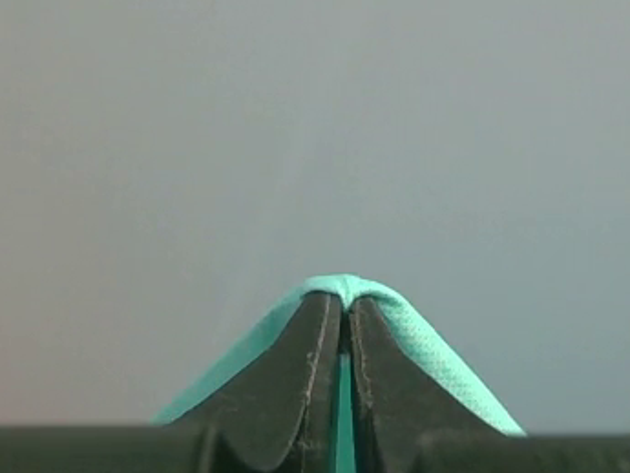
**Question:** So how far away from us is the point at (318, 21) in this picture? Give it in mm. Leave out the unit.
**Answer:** 403

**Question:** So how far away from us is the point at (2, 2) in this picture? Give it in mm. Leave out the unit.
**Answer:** 402

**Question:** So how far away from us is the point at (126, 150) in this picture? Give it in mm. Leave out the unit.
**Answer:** 445

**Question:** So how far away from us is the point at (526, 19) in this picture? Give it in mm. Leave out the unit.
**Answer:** 399

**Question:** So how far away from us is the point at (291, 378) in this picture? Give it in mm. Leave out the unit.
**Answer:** 95

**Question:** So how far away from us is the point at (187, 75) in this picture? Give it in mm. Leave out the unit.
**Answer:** 421

